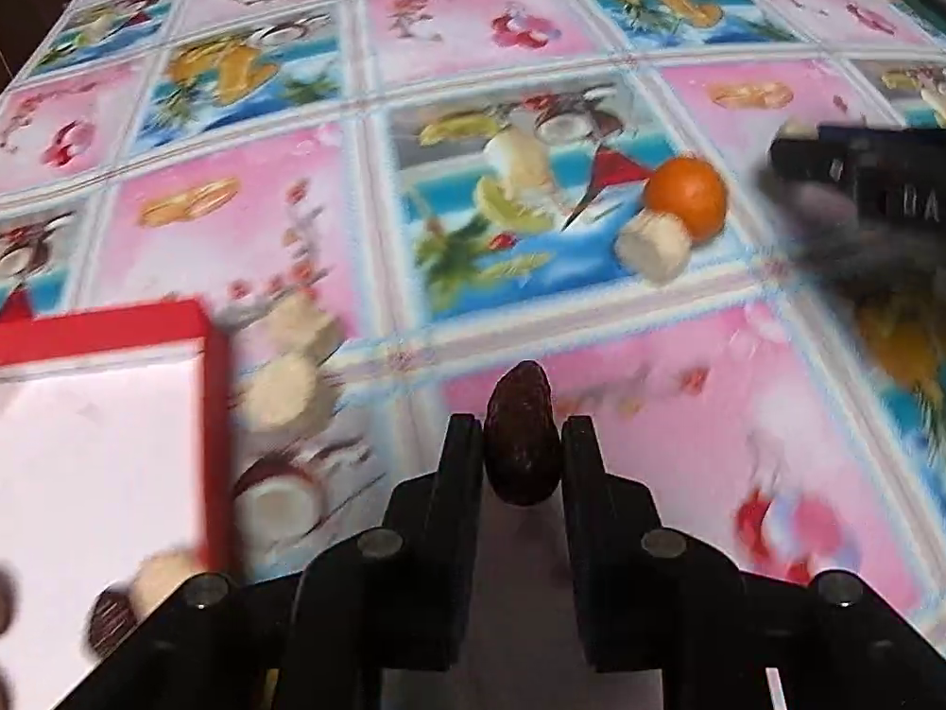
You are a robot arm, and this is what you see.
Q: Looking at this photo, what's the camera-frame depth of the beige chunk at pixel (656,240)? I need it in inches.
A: 7.6
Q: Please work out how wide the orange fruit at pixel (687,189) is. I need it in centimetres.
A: 3.0
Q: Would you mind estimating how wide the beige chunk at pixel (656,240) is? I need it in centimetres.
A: 2.5
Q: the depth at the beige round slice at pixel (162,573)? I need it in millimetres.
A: 120
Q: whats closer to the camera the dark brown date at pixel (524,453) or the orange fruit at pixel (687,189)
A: dark brown date
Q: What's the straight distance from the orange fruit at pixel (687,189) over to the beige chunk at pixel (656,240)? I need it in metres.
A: 0.022
